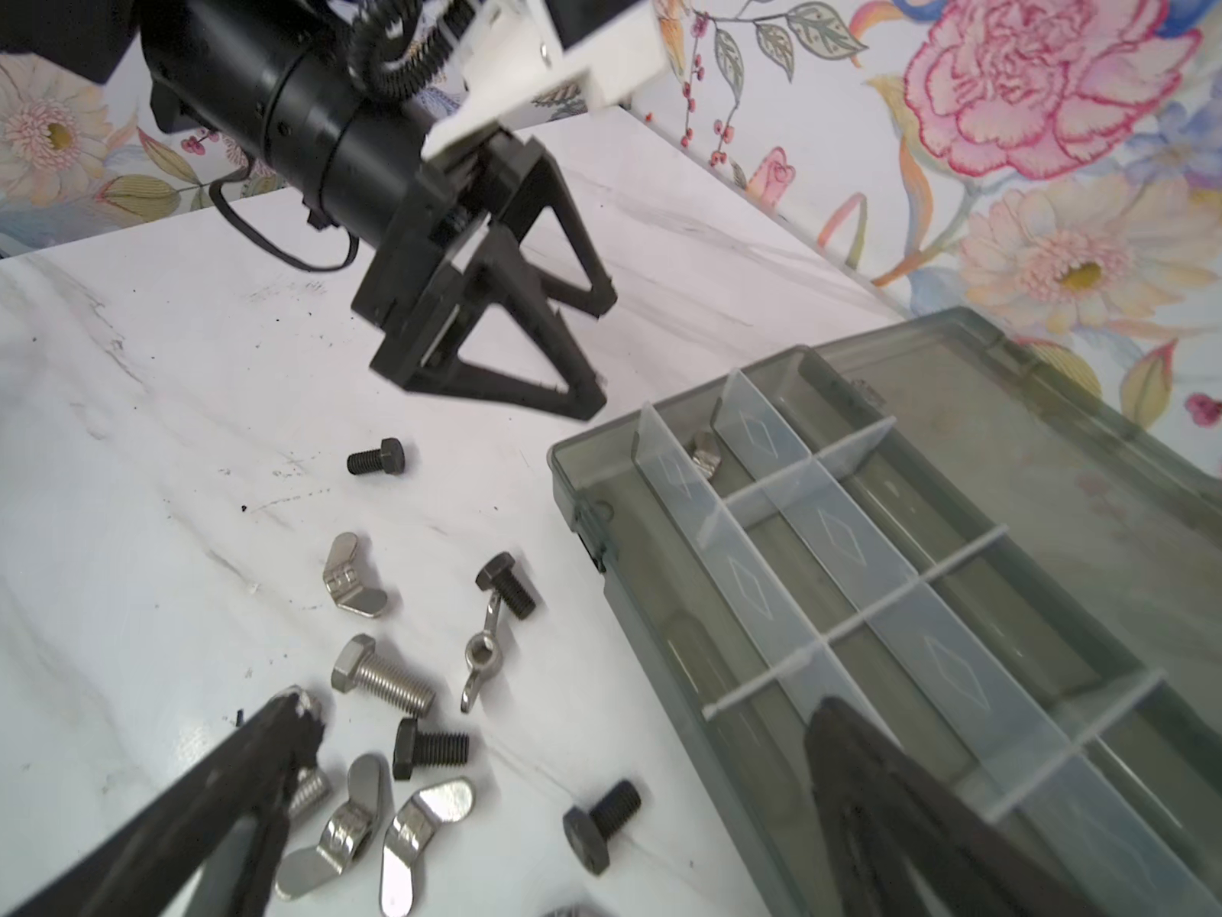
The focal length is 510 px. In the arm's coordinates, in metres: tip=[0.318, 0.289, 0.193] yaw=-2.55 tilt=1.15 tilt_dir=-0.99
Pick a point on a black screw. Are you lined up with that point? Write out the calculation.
Black screw: pixel (593, 829)
Spot straight below the gripper: (535, 815)
Offset right in the picture ≈ 0.024 m
Offset up in the picture ≈ -0.007 m
Picture right, in the arm's axes = (cos(yaw), sin(yaw)) = (cos(-2.55), sin(-2.55)) = (-0.830, -0.558)
Picture up, in the arm's axes = (-sin(yaw), cos(yaw)) = (0.558, -0.830)
Move = offset right × picture right + offset up × picture up = 0.024 × (-0.830, -0.558) + (-0.007) × (0.558, -0.830) = (-0.024, -0.008) m
Target = tip + move = (0.318, 0.289) + (-0.024, -0.008) = (0.294, 0.281) m
Distance to move = √((-0.024)² + (-0.008)²) = 0.025 m
Lined up (within 0.02 m)? 0.025 ≥ 0.02, so no
